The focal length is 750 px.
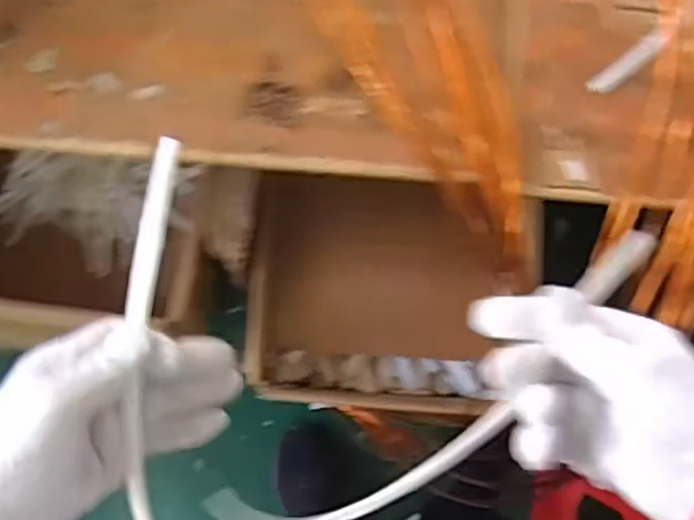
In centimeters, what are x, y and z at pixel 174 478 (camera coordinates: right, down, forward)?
(-29.9, 38.3, 128.0)

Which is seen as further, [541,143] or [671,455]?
[541,143]

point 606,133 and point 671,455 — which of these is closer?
point 671,455

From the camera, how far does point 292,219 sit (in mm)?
856

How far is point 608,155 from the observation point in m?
0.650

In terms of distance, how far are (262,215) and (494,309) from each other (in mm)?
473

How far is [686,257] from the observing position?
671 mm

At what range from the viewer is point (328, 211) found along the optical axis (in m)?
0.846

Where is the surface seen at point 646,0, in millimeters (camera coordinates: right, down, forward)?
(261, -223, 659)

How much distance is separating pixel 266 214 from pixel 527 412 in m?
0.509

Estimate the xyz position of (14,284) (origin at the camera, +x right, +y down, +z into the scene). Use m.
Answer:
(-0.447, 0.036, 1.015)

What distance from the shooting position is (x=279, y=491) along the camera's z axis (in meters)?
1.329

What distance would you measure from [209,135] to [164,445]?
261 mm

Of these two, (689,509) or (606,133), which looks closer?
(689,509)

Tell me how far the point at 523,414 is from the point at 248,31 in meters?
0.393

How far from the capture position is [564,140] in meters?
0.643

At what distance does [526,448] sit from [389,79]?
341mm

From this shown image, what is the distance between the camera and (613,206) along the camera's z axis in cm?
65.3

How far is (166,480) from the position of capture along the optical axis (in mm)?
1276

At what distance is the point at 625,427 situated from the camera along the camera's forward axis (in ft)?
1.245

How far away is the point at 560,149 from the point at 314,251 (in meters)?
0.323
